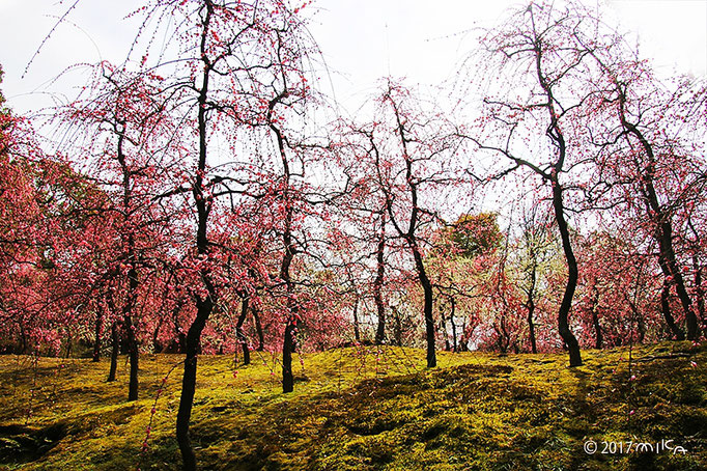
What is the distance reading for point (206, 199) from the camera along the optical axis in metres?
4.50

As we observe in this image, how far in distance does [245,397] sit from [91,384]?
5812 mm

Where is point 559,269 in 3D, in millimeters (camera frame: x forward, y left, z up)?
(14781, -7806, -1278)

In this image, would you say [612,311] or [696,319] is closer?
[696,319]

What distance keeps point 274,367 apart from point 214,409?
2196 millimetres

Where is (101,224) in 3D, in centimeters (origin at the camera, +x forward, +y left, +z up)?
(547, 355, 15)

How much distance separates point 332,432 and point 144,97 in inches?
168

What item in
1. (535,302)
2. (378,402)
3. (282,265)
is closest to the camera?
(378,402)

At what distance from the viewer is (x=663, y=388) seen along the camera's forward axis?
3.93 metres

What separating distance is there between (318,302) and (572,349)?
3980 mm

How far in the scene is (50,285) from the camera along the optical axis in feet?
31.7

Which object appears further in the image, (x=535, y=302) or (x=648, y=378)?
(x=535, y=302)

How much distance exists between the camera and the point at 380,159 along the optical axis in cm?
941

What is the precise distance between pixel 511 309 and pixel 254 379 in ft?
26.8

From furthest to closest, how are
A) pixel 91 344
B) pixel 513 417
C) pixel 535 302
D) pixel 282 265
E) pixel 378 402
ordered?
1. pixel 91 344
2. pixel 535 302
3. pixel 282 265
4. pixel 378 402
5. pixel 513 417

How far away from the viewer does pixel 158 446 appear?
5121mm

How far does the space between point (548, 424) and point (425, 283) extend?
4561 millimetres

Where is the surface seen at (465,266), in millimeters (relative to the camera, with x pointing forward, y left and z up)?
(14133, -4079, -1109)

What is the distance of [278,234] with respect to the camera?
217 inches

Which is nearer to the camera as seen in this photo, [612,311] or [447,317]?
[612,311]

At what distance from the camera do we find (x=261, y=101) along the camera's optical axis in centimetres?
421

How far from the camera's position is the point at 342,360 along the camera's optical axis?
9.88 m

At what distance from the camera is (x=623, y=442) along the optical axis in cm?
324
